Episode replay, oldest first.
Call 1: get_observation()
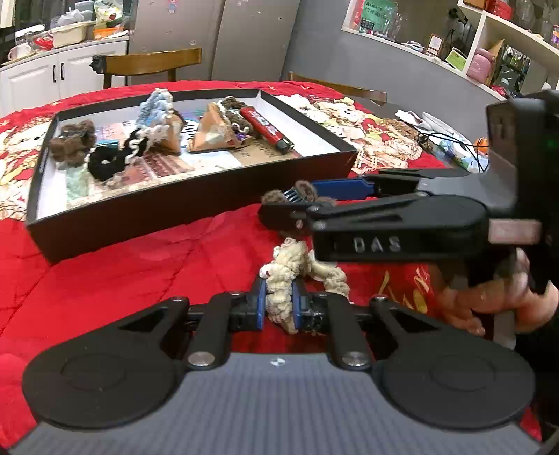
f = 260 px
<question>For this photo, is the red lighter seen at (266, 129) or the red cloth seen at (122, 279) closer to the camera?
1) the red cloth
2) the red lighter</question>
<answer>1) the red cloth</answer>
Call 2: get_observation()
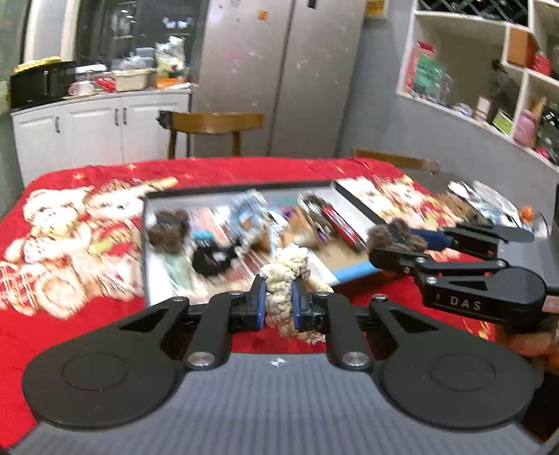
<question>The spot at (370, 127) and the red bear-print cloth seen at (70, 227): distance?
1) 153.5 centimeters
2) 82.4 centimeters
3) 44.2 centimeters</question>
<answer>1) 153.5 centimeters</answer>
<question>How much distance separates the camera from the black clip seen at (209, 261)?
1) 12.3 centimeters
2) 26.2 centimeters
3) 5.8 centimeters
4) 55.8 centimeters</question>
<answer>2) 26.2 centimeters</answer>
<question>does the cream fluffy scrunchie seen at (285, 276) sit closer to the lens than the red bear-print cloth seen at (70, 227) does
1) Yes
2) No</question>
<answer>1) Yes</answer>
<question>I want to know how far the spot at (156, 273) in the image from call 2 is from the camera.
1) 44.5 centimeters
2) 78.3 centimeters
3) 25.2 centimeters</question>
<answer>3) 25.2 centimeters</answer>
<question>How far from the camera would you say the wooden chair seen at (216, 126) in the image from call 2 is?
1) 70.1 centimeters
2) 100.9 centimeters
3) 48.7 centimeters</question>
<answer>2) 100.9 centimeters</answer>
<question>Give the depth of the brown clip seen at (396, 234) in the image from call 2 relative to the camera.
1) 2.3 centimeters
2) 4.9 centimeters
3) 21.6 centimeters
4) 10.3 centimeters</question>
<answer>3) 21.6 centimeters</answer>
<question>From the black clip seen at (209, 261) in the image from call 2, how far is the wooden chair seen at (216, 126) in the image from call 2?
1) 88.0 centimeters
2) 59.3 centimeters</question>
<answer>1) 88.0 centimeters</answer>
